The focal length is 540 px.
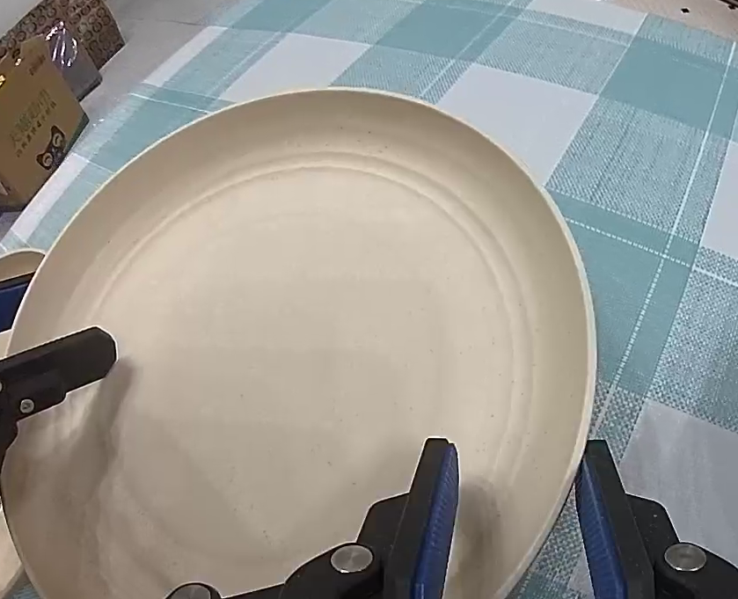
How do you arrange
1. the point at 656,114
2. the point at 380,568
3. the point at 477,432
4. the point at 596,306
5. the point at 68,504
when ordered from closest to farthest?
the point at 380,568
the point at 477,432
the point at 68,504
the point at 596,306
the point at 656,114

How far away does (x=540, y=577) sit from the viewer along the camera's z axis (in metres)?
0.149

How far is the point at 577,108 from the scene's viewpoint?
0.251m

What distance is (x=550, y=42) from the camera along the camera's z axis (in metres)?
0.286

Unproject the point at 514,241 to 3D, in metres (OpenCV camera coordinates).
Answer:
(0.042, -0.017, 0.151)

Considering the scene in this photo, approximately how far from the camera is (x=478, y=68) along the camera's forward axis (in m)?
0.284

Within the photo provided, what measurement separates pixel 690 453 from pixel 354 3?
0.366 m

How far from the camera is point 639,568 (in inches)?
2.57

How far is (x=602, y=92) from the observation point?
254 millimetres

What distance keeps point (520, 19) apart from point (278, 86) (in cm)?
15.9

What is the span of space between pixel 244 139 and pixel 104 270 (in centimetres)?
7.4

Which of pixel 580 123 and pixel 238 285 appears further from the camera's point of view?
pixel 580 123

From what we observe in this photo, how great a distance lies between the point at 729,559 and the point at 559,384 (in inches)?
3.72

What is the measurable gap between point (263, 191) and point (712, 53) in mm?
273

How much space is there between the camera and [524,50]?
286 mm

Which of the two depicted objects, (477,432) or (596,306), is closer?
(477,432)

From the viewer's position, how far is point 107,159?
1.098ft

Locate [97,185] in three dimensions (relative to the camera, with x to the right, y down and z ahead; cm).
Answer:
(-18.6, -7.5, 32.2)

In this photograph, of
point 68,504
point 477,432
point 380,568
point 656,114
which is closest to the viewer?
point 380,568

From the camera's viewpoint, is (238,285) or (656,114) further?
(656,114)

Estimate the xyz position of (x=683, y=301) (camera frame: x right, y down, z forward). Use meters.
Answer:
(0.121, 0.000, 0.183)

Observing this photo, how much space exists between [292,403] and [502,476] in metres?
0.068

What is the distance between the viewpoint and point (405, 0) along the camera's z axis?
1.142 feet
